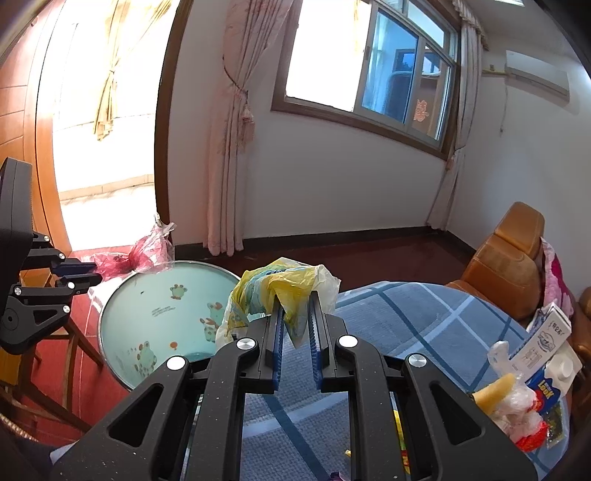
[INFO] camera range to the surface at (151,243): 0.21 metres
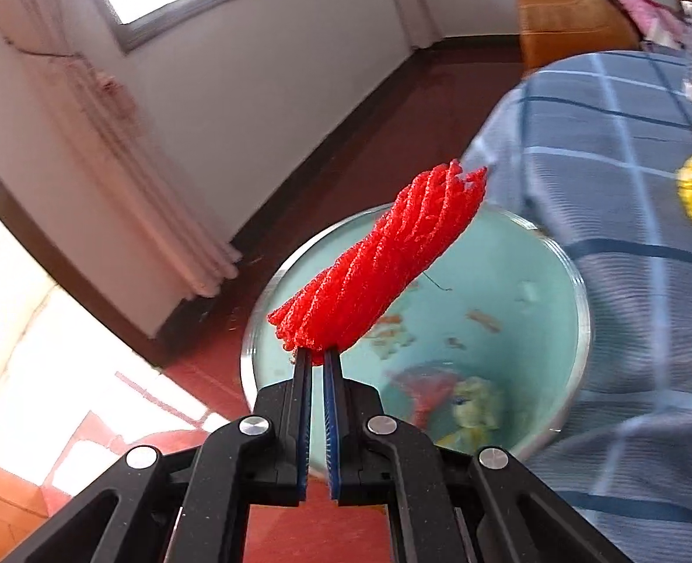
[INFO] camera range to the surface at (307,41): 1.35 metres
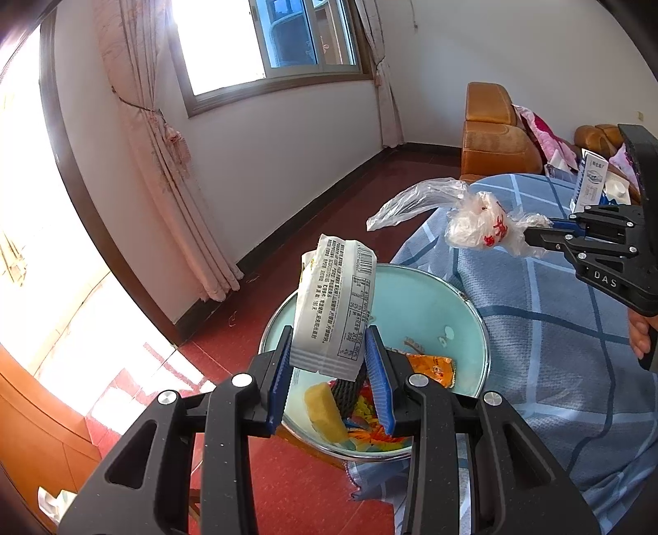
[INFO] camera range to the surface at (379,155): 2.29 metres
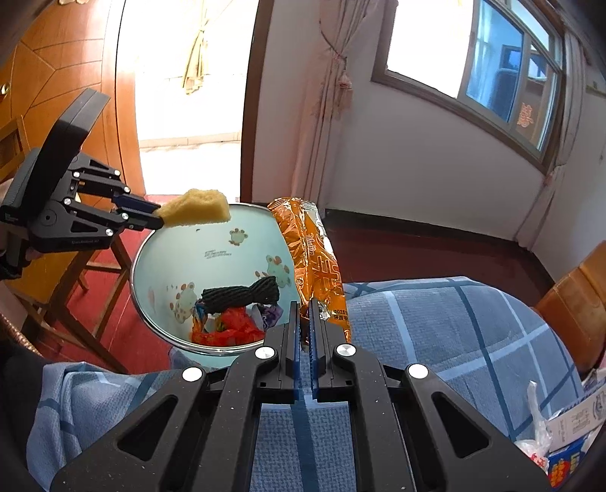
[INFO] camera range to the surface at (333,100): 0.82 metres
